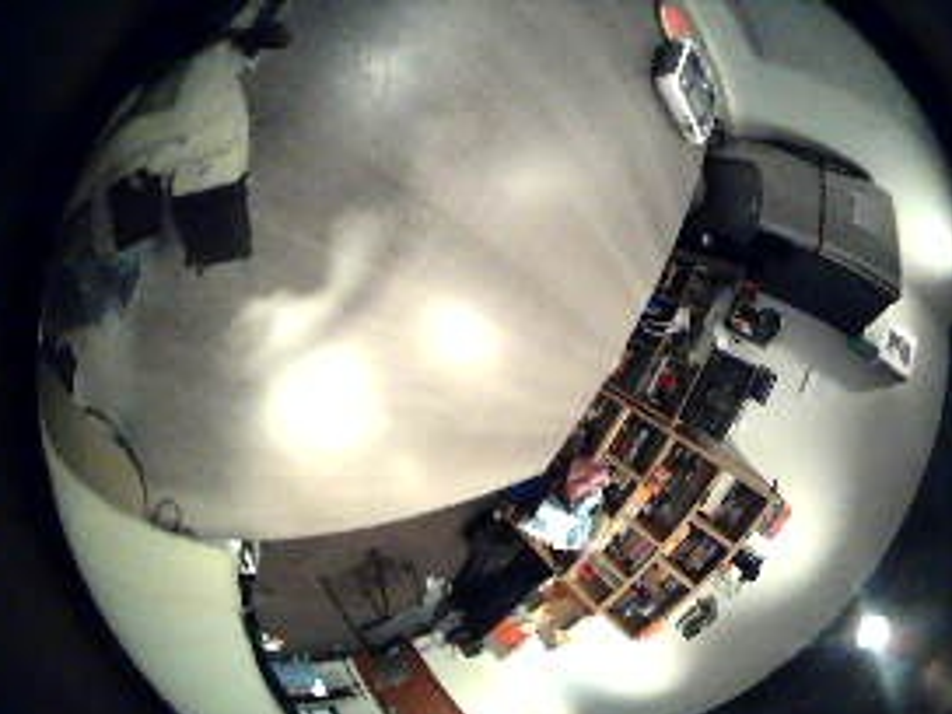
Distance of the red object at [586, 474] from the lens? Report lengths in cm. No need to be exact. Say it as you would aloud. one hundred thirty centimetres
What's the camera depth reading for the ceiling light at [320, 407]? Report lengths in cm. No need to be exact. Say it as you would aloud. eighteen centimetres
